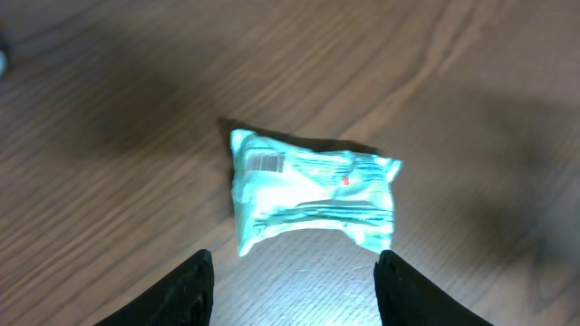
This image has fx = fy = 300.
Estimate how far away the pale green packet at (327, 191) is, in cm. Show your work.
Actual size ~ 10.6 cm
Edges: (232, 193), (390, 190)
Size in pixels = sqrt((390 - 232)**2 + (193 - 190)**2) = 158 px
Distance from the camera = focal length * actual size / size in pixels = 300 * 10.6 / 158 = 20.1 cm
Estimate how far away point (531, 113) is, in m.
0.27
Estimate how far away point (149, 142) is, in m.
0.21
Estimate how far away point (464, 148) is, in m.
0.25
